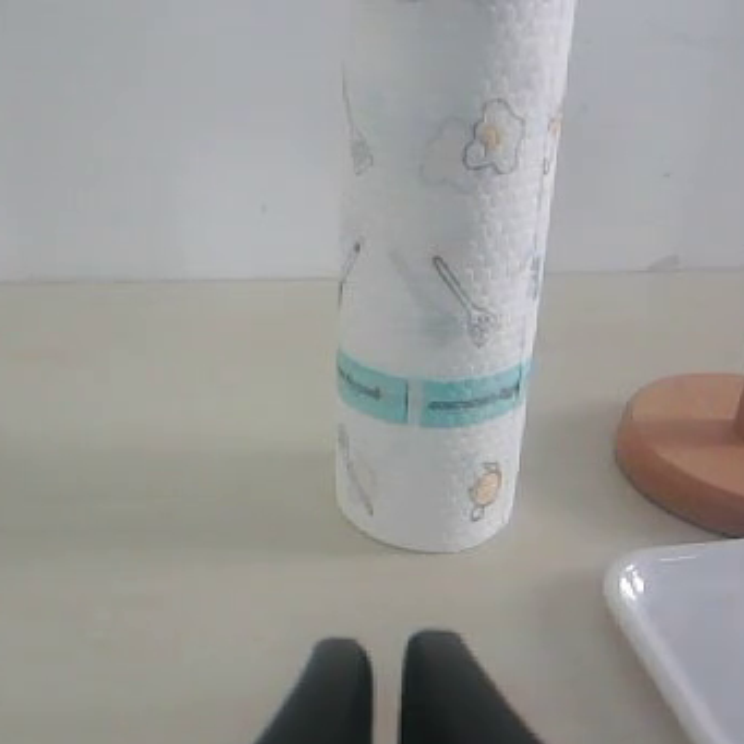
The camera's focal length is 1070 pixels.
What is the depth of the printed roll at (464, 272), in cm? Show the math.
Real span ~ 7.6 cm
Opposite edges: (342, 258), (541, 282)
Span in the image = sqrt((541 - 342)**2 + (282 - 258)**2) = 200 px
Distance = focal length * real span / span in the image = 1070 * 7.6 / 200 = 40.7 cm
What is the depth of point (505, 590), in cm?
42.7
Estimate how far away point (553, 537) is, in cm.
45.9
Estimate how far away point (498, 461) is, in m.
0.439
